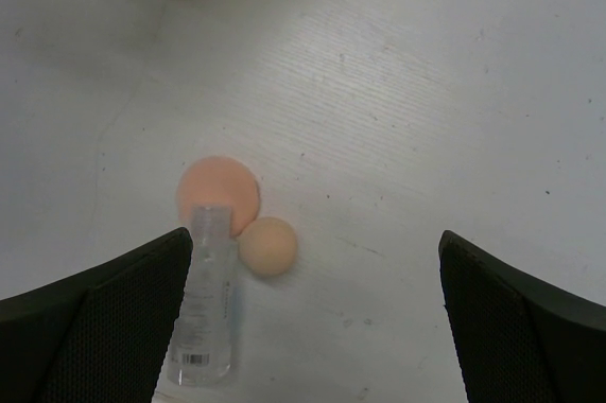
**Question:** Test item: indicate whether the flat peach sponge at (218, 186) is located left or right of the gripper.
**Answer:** Left.

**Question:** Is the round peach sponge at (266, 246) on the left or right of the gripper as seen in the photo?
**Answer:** Left.

